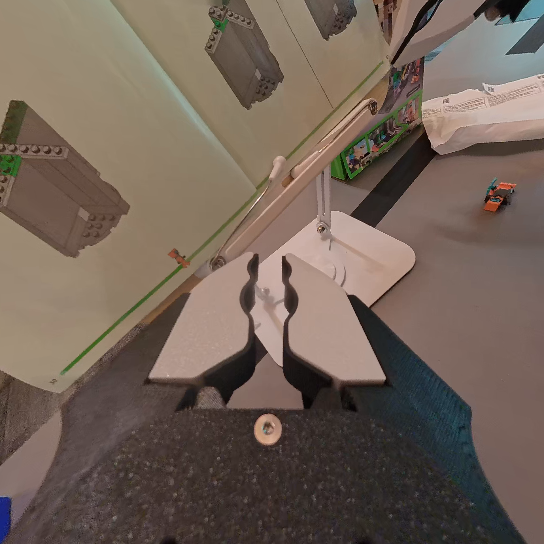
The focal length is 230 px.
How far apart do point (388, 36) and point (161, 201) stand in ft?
1.317

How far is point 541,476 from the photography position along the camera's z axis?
6.48 inches

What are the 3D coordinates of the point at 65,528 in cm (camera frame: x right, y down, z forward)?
(-3.3, 4.1, 3.6)

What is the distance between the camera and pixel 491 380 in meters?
0.203

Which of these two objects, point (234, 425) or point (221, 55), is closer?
point (234, 425)

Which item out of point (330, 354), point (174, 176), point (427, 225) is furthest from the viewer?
point (427, 225)

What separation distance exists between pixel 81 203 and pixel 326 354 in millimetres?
144

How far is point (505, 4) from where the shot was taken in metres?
0.167

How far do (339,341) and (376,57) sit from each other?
0.262m

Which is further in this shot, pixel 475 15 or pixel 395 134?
pixel 395 134

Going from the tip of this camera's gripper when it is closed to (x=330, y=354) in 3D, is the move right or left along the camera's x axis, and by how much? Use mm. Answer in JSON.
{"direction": "right", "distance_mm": 19}

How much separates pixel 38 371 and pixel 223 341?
141mm

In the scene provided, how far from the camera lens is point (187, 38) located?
0.446 feet

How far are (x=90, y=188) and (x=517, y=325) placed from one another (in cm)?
35.7

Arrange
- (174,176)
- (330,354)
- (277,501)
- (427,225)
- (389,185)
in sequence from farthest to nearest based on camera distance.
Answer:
(389,185) → (427,225) → (174,176) → (330,354) → (277,501)

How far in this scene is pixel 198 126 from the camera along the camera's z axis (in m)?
0.141

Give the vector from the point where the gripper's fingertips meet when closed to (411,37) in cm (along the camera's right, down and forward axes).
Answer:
(12.1, -19.1, 5.2)

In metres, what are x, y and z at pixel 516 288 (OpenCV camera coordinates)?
(0.250, 0.017, 0.234)

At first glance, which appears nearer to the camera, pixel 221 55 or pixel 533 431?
pixel 221 55

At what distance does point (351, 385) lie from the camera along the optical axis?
62mm

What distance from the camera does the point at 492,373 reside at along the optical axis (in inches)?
8.06

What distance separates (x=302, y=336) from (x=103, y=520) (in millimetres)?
57

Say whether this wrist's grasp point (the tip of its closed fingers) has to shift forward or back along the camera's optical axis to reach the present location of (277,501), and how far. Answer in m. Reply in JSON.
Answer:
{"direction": "back", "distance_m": 0.104}

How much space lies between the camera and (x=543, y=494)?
0.526 ft

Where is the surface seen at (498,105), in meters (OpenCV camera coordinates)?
(0.374, -0.276, 0.377)

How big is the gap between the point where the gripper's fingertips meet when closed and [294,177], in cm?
8.0

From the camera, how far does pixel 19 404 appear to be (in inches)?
55.57
